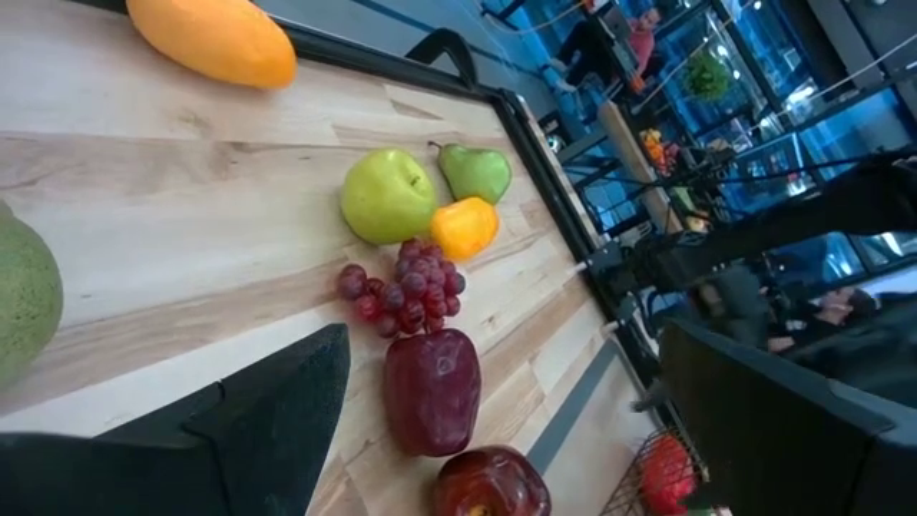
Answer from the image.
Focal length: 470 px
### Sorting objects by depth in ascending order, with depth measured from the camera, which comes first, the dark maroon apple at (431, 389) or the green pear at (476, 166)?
The dark maroon apple

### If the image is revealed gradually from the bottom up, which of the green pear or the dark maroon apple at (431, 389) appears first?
The dark maroon apple

